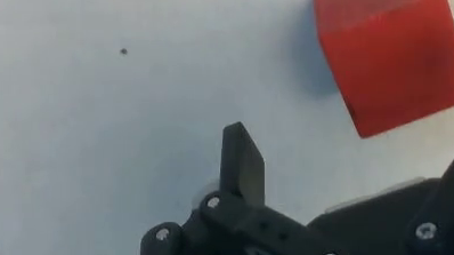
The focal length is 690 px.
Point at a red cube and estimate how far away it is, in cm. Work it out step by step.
Location: (394, 41)
Edge pixels: (329, 67), (453, 21)
Size in the image = √((453 - 329)² + (67 - 21)²) = 132 px
Real size ≈ 4.8 cm
Distance = focal length × real size / size in the image = 690 × 4.8 / 132 = 25.1 cm
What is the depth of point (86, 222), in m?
0.371
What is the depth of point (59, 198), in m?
0.362
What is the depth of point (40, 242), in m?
0.379
